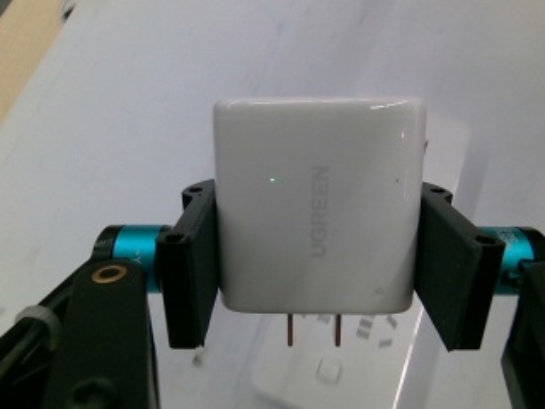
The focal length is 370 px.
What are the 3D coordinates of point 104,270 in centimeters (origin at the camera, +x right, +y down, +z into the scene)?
(-3.3, 1.3, 7.3)

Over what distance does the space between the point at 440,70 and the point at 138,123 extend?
26.1 cm

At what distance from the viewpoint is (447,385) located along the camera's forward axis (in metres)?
0.239

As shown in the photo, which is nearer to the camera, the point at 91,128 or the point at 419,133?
the point at 419,133

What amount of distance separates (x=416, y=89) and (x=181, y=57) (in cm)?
20.9

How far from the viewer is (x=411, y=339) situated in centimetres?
22.3

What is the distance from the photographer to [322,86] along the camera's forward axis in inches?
12.41

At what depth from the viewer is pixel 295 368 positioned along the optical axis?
0.733ft

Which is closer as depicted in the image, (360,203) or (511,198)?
(360,203)

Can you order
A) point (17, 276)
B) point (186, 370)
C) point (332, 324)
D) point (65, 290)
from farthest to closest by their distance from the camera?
1. point (17, 276)
2. point (186, 370)
3. point (332, 324)
4. point (65, 290)

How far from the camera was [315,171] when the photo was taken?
8.5 cm

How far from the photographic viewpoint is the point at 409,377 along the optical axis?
0.794 feet

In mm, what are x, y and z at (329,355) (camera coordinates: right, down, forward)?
(35, 92, 224)

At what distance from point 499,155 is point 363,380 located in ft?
0.655

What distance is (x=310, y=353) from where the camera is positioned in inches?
8.87

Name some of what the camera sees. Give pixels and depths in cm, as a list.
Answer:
- white charger (315,205): 8.7 cm

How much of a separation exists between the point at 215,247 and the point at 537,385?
0.070 m

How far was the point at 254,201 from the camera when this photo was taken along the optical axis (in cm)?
8.8
